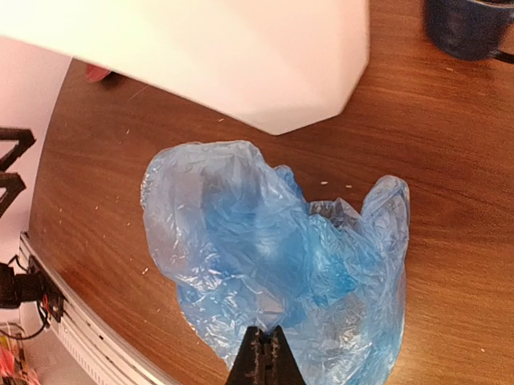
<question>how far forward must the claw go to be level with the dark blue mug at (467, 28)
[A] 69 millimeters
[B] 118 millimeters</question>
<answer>[B]</answer>
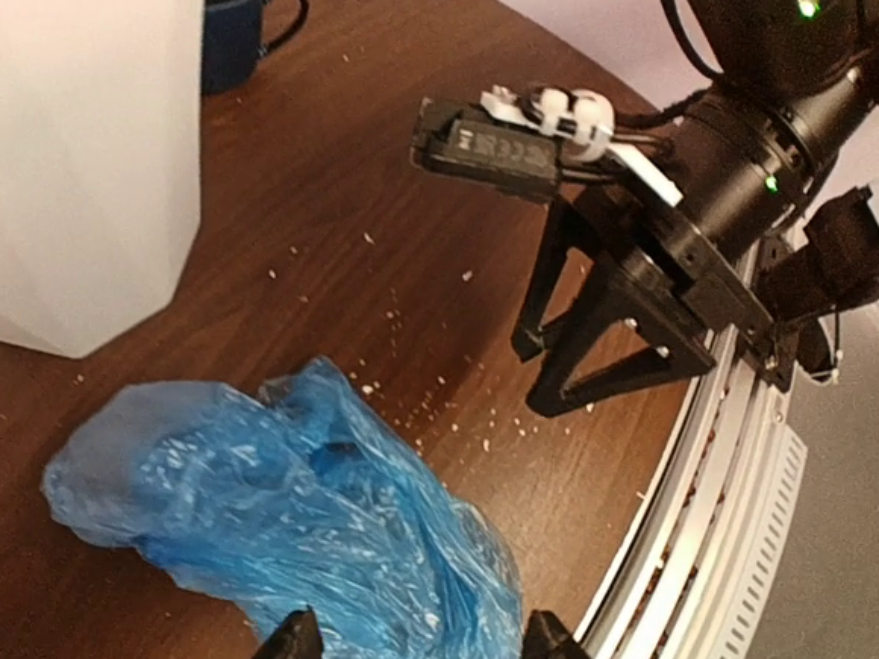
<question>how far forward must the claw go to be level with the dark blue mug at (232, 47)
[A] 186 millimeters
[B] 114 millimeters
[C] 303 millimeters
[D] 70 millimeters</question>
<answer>[C]</answer>
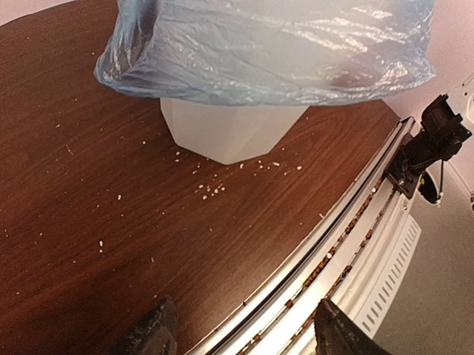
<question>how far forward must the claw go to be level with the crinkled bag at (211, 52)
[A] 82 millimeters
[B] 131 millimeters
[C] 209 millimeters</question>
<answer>[A]</answer>
